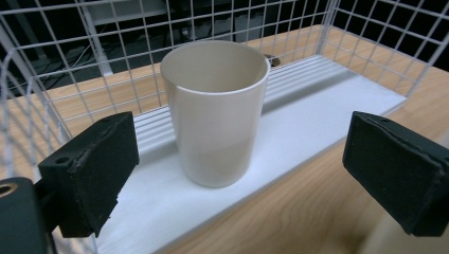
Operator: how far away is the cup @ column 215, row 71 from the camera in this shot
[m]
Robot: 0.189 m
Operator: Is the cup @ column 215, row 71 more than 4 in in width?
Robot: no
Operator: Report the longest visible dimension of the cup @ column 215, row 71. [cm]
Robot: 11.7 cm
